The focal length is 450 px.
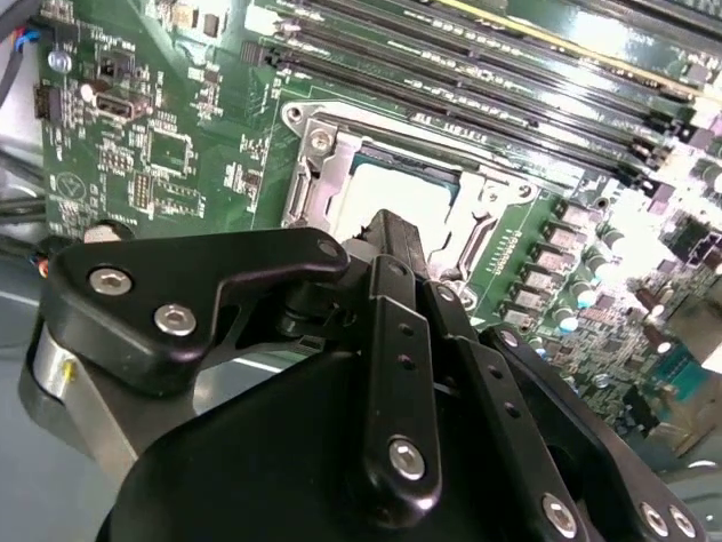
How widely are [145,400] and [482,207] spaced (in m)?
0.14

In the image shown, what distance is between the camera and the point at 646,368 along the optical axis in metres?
0.22

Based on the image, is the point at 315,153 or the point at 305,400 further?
the point at 315,153

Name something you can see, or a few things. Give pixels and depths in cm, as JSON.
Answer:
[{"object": "socket", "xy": [325, 180], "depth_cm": 17.5}, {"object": "cpu", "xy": [369, 190], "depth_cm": 17.6}]

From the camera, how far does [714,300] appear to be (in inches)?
7.63

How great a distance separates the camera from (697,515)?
0.18m

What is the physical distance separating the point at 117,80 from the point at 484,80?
13.3 centimetres

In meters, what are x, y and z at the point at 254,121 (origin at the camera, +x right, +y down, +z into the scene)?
(-0.041, -0.057, 0.173)

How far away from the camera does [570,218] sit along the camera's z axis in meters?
0.18

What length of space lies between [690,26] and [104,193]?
0.735ft

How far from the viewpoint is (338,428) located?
75 millimetres

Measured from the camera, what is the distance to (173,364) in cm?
6.8

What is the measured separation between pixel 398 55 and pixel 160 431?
13.9cm

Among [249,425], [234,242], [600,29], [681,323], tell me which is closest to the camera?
[249,425]

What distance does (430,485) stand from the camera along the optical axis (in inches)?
2.47

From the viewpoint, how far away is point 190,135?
0.580 feet

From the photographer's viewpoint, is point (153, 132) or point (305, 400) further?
point (153, 132)

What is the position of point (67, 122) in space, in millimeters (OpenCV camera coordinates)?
(-117, -59, 177)
